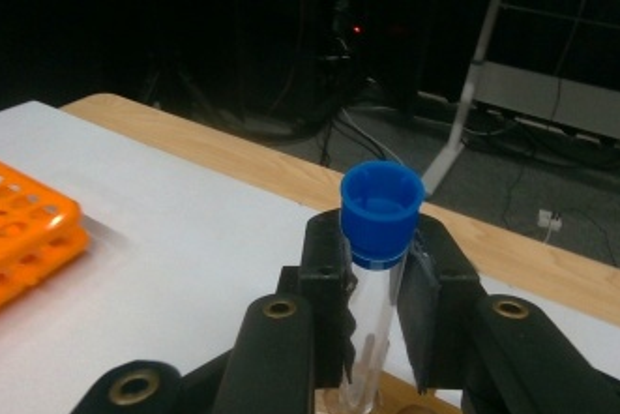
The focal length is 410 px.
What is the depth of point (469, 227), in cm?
41.9
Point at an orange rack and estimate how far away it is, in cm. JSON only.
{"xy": [10, 235], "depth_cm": 27.7}
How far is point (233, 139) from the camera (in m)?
0.521
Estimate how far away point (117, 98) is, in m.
0.584
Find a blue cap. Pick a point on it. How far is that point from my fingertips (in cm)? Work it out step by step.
Where the fingertips would meet: pixel (362, 255), depth ~ 11.2 cm
Blue cap: pixel (383, 190), depth ~ 7.9 cm
Forward = object depth - fingertip depth = 7.9 - 11.2 = -3.3 cm
Right of the fingertips ~ 0.1 cm
Down from the fingertips ~ -1.5 cm
Total distance = sqrt(forward**2 + right**2 + down**2) = sqrt((-3.3)**2 + 0.1**2 + (-1.5)**2) = 3.6 cm
